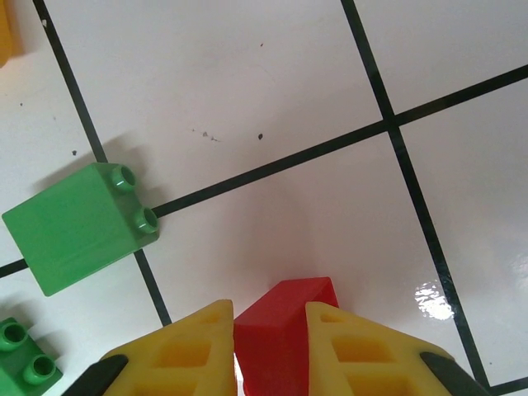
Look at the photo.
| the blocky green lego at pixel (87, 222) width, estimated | 4 centimeters |
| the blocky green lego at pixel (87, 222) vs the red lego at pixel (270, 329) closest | the red lego |
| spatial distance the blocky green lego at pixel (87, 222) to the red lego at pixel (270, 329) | 7 centimeters |
